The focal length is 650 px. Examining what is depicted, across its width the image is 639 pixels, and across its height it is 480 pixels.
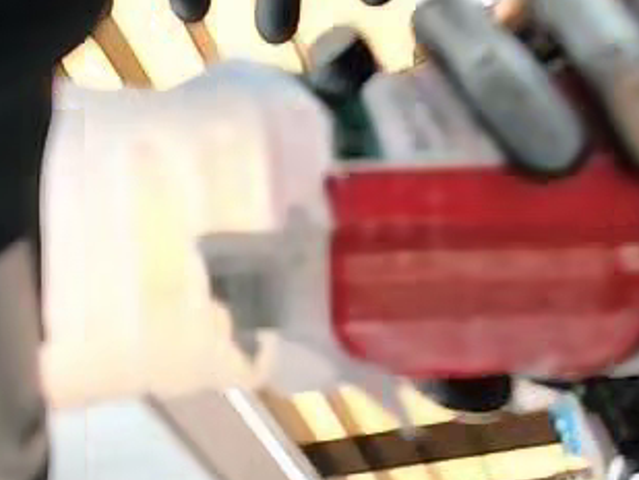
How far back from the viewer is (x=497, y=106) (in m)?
0.144

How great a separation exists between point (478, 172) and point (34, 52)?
104mm

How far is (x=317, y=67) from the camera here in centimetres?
15.3

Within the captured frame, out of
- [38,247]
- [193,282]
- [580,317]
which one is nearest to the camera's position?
[38,247]

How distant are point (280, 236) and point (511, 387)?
7.2 cm

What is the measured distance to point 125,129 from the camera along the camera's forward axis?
0.121 metres

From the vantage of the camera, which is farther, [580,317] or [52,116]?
[580,317]

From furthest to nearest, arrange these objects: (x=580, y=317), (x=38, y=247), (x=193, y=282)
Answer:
(x=580, y=317), (x=193, y=282), (x=38, y=247)

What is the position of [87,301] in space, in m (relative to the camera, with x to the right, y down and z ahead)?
(-0.044, 0.012, 0.120)

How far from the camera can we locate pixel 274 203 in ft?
0.428

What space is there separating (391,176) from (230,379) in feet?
0.180

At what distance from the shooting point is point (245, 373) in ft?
0.471

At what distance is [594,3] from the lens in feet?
0.507

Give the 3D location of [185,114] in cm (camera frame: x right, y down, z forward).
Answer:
(-2.6, -2.5, 12.6)

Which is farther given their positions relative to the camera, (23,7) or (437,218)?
(437,218)

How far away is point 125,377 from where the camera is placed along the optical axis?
131mm

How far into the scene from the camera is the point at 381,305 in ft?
0.455

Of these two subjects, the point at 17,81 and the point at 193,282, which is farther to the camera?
the point at 193,282

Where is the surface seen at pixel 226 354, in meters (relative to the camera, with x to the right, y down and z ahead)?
(-0.019, 0.024, 0.137)

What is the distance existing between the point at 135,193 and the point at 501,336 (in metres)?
0.080

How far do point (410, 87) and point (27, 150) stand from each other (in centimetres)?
10.0

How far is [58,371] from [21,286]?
0.185 ft

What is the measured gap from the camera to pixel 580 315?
14.5cm
